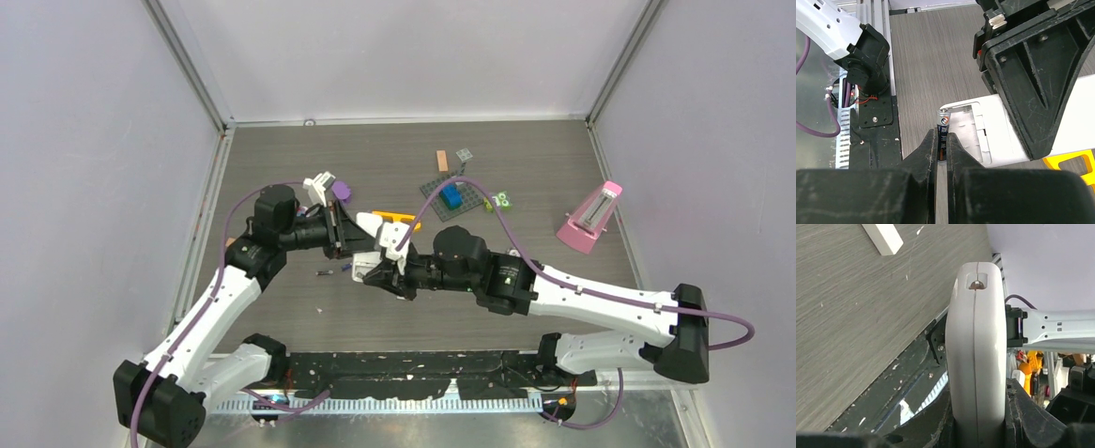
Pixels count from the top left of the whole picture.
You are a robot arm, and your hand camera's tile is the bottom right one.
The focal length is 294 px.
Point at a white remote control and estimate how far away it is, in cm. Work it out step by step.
Position in the image: (976, 381)
Edges: (949, 382), (1005, 382)
Size in the image = 1005 - 949 = 56 px
True size ≈ 1.6 cm
Depth = focal length · true size / size in the image = 294 · 1.6 / 56 = 8.4 cm
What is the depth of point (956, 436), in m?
0.096
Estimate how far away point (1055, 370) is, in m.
1.554
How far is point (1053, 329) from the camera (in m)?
0.532
